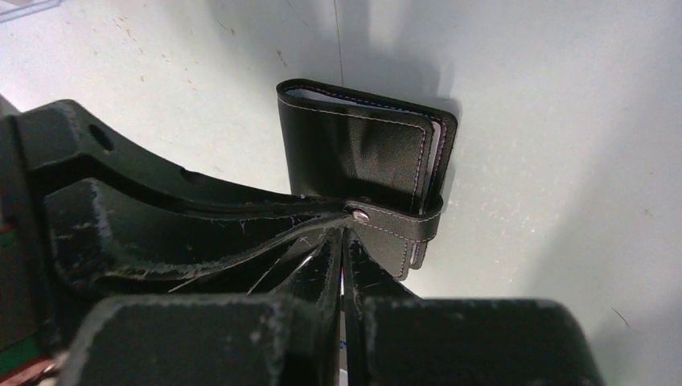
Aligning the TCP with the card holder located at (x=367, y=141) requires a shift to the right.
Lining my fingers up with the silver snap located at (x=361, y=216) takes a sideways move of 9 mm right.
The estimated depth of the silver snap located at (x=361, y=216) from the camera is 171 mm.
